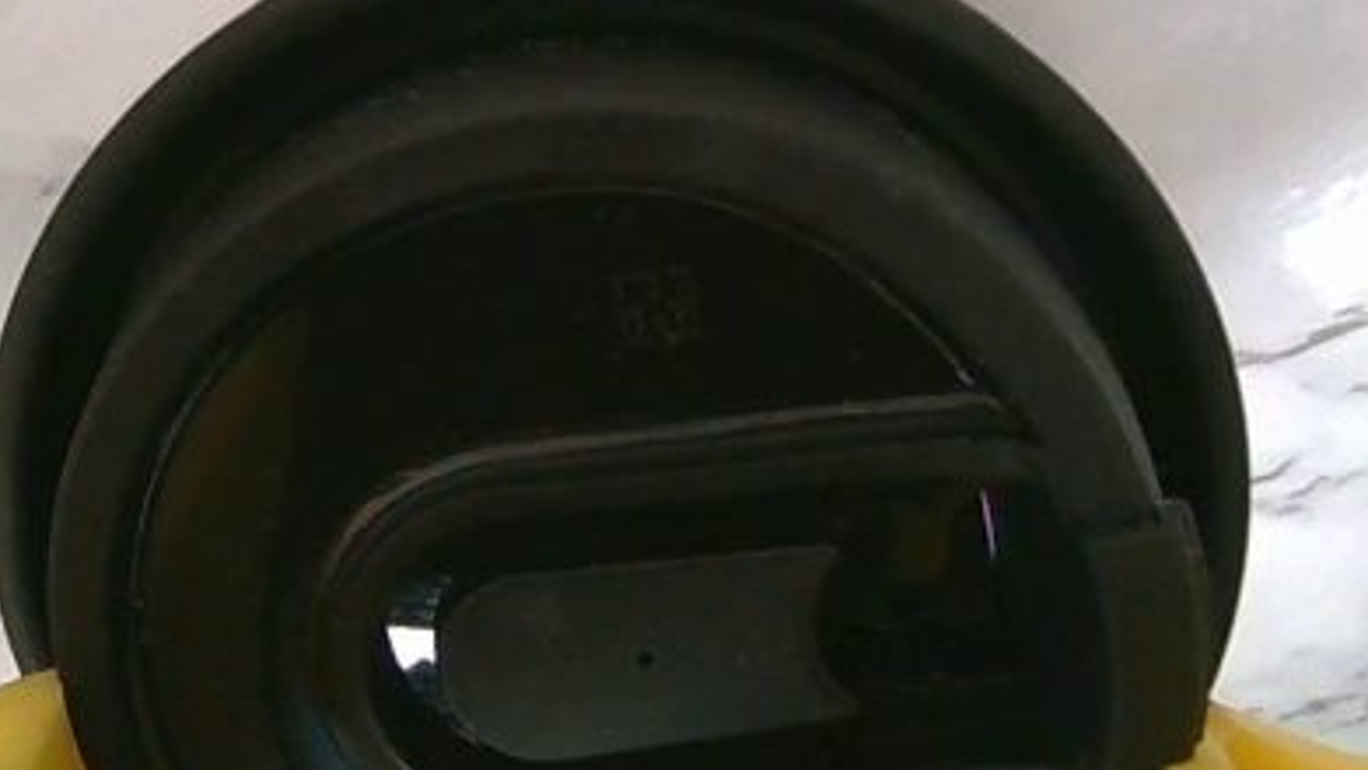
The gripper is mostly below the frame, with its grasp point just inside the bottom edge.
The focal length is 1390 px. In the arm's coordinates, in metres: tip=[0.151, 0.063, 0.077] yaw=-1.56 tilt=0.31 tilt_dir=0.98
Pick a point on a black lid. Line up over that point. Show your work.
Black lid: at (628, 575)
Spot straight below the gripper: (597, 759)
Offset right in the picture ≈ 0.004 m
Offset up in the picture ≈ 0.017 m
Picture right, in the arm's axes = (cos(yaw), sin(yaw)) = (cos(-1.56), sin(-1.56)) = (0.011, -1.000)
Picture up, in the arm's axes = (-sin(yaw), cos(yaw)) = (1.000, 0.011)
Move = offset right · picture right + offset up · picture up = 0.004 · (0.011, -1.000) + 0.017 · (1.000, 0.011) = (0.017, -0.004) m
Goal = tip + move = (0.151, 0.063) + (0.017, -0.004) = (0.168, 0.059) m
Length of the move = √(0.017² + (-0.004)²) = 0.017 m
Already lined up (within 0.02 m)? 0.017 < 0.02, so yes
